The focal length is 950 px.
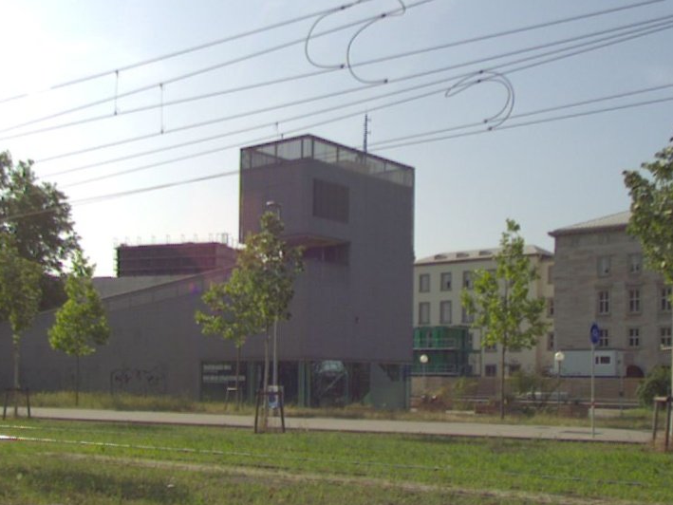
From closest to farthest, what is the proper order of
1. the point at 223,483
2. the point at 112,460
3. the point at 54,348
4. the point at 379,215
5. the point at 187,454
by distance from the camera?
the point at 223,483
the point at 112,460
the point at 187,454
the point at 54,348
the point at 379,215

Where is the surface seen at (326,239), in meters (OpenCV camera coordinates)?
(-0.61, -0.61, 48.19)

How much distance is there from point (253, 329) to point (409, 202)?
16.3 m

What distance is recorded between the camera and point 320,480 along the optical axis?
11.5 metres

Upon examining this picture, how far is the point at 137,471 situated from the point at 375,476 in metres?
3.31

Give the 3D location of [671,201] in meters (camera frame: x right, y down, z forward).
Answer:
(6.08, -0.86, 18.01)

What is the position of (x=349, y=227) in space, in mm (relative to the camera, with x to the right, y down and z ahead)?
(609, -1234, 49812)

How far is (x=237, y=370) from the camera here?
42319 millimetres

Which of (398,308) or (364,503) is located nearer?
(364,503)

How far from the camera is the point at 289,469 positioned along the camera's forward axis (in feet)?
43.7

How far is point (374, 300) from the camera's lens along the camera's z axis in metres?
51.1

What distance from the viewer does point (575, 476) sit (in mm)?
13457

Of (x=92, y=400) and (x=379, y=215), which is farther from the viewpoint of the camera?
(x=92, y=400)

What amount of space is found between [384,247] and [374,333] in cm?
471

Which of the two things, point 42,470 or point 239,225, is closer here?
point 42,470

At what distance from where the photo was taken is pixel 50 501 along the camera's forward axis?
9459 millimetres

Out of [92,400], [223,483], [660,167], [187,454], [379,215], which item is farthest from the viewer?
[92,400]

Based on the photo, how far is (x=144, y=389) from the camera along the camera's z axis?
2095 inches

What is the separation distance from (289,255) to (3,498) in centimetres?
1455

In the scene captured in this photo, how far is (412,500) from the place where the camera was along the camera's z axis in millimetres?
9887

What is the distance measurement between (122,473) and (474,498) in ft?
16.1

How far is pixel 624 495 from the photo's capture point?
10743mm

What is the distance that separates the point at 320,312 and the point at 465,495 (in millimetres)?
37077
